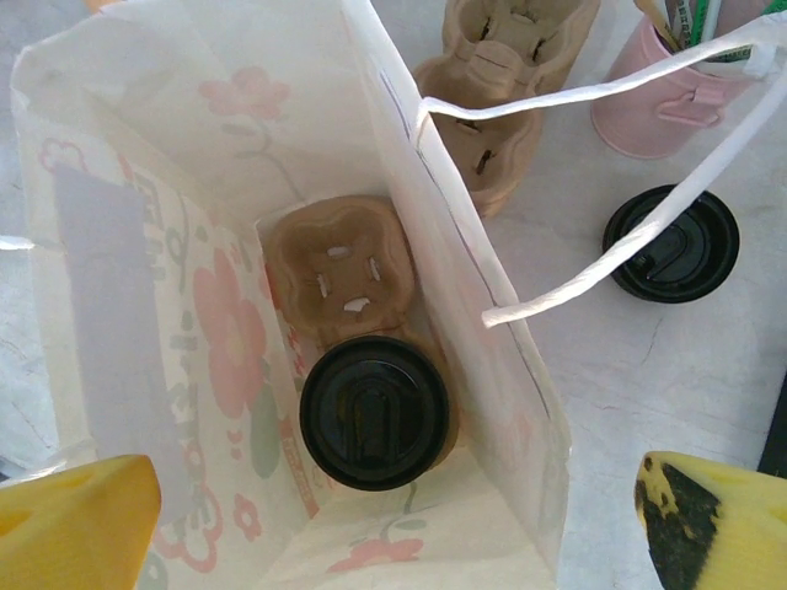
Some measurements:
1. Would a ruler show the takeout coffee as wider than 0.06 m?
yes
2. What's the camera's distance to the loose black lid?
0.378 m
3. I want the one farther from the camera, the white flower-print paper bag or the takeout coffee.
the takeout coffee
4. How far from the loose black lid seen at x=670, y=245 is the brown pulp carrier seen at x=338, y=264?
0.268 m
